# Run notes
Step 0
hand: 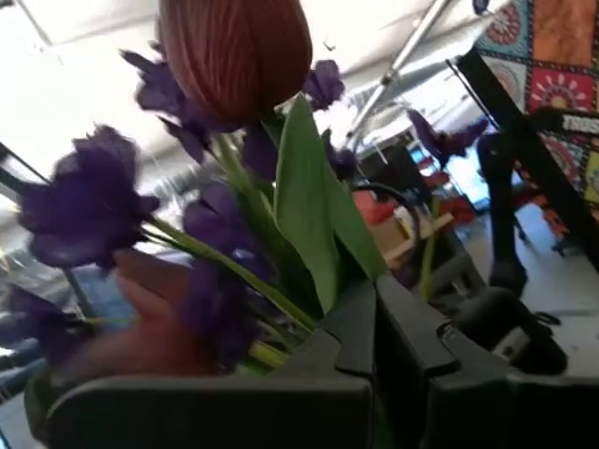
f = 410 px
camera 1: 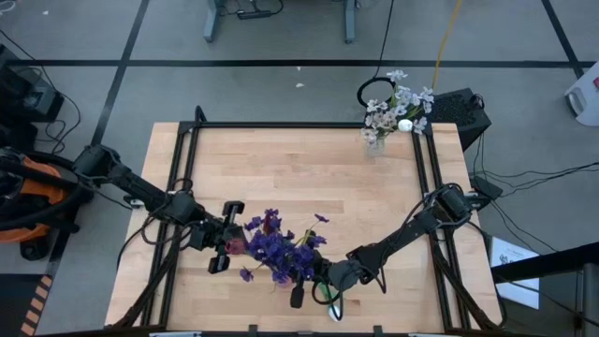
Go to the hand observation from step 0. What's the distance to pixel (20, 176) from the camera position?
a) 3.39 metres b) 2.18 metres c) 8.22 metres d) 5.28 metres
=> b) 2.18 metres
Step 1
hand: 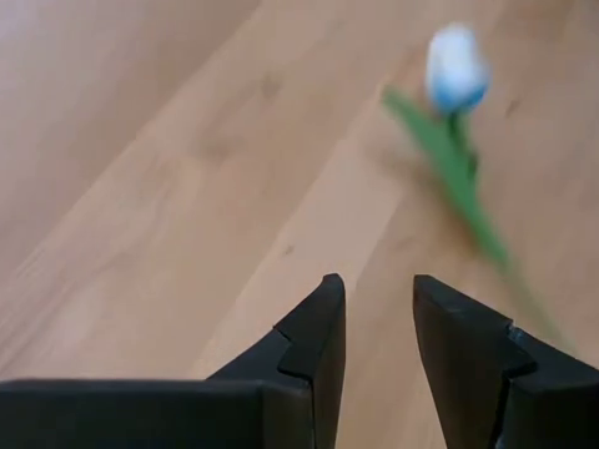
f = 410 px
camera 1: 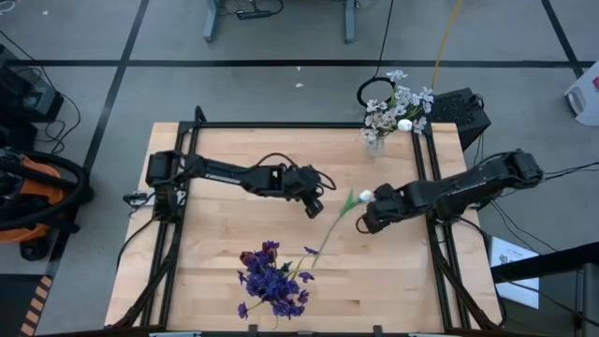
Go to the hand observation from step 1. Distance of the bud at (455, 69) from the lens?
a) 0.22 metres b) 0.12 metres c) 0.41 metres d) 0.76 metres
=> a) 0.22 metres
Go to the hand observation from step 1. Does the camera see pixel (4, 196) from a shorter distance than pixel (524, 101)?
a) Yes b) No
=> a) Yes
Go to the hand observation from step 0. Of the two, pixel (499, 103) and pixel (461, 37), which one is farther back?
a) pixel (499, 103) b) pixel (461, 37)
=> b) pixel (461, 37)
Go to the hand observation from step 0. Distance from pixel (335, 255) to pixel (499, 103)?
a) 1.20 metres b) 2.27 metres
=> b) 2.27 metres
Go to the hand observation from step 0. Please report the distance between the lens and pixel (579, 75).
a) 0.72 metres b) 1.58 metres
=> b) 1.58 metres
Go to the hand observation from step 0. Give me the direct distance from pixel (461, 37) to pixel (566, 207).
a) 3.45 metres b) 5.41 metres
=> a) 3.45 metres
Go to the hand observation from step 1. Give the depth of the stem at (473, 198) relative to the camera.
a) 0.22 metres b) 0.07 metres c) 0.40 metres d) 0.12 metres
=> a) 0.22 metres
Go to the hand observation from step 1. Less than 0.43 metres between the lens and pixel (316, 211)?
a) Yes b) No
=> a) Yes
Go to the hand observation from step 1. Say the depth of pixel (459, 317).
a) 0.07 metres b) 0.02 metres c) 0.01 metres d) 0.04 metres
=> a) 0.07 metres
